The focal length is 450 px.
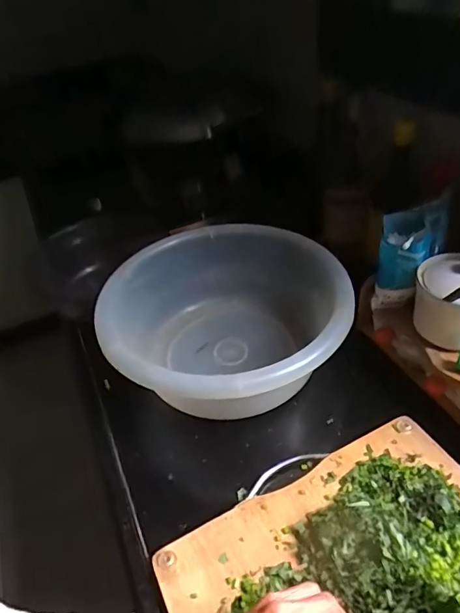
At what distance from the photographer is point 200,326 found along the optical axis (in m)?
0.706

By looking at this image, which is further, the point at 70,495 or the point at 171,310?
the point at 70,495

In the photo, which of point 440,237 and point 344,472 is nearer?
point 344,472

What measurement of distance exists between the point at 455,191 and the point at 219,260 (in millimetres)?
341

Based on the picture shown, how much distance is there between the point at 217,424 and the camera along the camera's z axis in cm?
56.7

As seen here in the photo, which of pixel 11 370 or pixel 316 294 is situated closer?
pixel 316 294

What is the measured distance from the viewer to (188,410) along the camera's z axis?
1.853 feet

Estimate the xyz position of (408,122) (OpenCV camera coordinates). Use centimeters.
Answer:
(25.6, -26.4, 64.2)

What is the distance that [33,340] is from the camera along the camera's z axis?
67.50 inches

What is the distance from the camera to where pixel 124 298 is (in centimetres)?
66.3

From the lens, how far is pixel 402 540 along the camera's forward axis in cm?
39.4

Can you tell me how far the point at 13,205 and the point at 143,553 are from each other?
3.878ft

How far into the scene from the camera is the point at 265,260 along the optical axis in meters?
0.700

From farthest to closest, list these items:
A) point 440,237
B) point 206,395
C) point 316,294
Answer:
point 316,294 → point 440,237 → point 206,395

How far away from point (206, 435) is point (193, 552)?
146 mm

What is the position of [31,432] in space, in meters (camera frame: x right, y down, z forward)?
(-0.799, 0.508, 1.803)

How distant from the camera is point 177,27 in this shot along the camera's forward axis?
536mm

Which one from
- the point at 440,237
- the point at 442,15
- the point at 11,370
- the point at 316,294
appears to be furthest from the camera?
the point at 11,370

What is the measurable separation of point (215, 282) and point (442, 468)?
16.10 inches

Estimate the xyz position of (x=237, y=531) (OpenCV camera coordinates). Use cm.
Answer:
(0.8, 22.7, 45.1)

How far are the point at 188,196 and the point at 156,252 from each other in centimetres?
47.6

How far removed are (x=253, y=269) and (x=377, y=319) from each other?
20.8 centimetres

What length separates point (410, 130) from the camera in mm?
645
